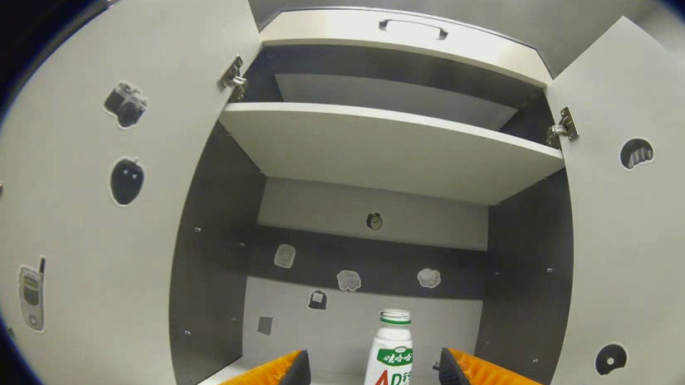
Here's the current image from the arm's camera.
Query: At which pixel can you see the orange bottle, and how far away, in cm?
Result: I'd need a view that shows the orange bottle, and this one doesn't.
Query: Where along the depth axis is the small white bottle, counting from the camera? Give it in cm. Round it. Answer in a sentence.
Result: The small white bottle appears at a camera distance of 25 cm.
